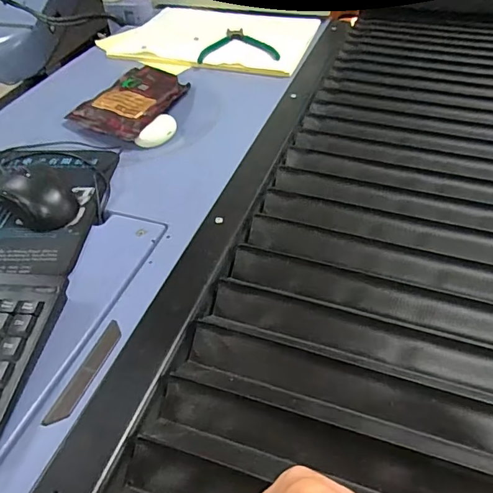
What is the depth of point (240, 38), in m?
0.732
